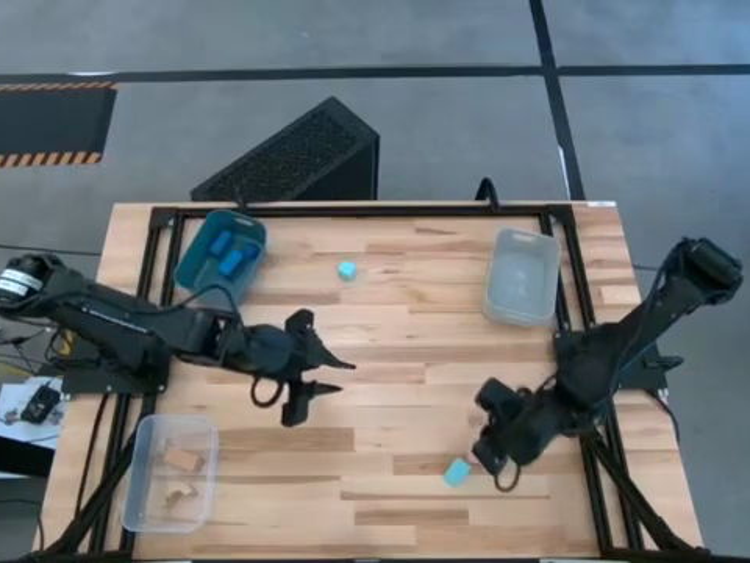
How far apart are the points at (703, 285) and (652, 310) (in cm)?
10.4
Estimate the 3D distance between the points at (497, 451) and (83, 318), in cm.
68.9
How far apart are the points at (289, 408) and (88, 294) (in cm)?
32.0
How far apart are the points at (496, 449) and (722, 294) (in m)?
0.38
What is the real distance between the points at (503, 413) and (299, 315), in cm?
36.7
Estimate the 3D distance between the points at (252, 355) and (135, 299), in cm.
18.3
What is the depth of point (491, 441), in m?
0.79
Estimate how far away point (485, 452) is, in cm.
77.2
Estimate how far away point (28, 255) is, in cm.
69.8
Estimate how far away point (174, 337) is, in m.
0.68
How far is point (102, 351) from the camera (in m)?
0.88
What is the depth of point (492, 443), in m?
0.79
